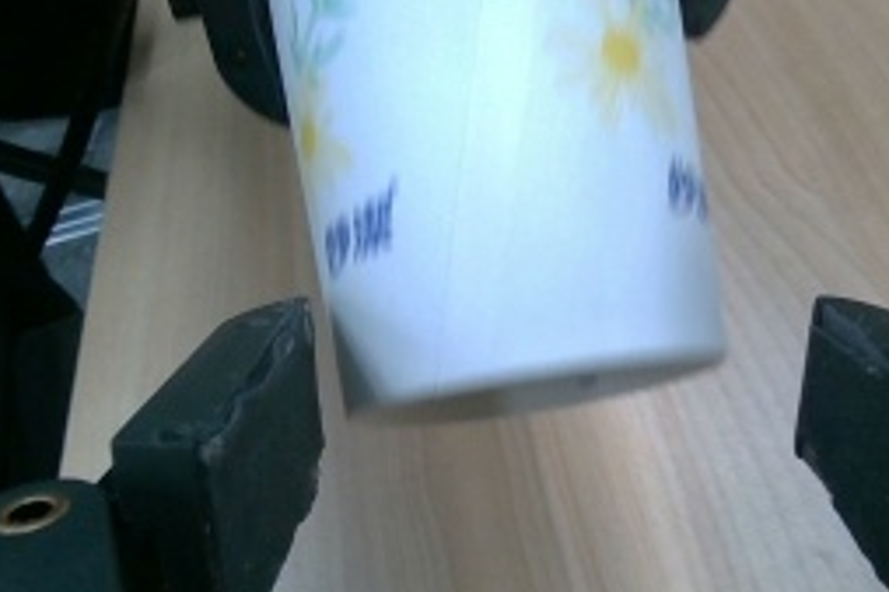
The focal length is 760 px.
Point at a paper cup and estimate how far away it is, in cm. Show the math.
Location: (477, 12)
Edges: (304, 162), (692, 106)
Apparent size = √((692 − 304)² + (162 − 106)²) = 392 px
Actual size ≈ 5.1 cm
Depth = focal length × actual size ÷ apparent size = 760 × 5.1 ÷ 392 = 9.9 cm
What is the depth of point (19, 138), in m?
1.276
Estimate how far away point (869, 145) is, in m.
0.259
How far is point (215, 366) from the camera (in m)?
0.077
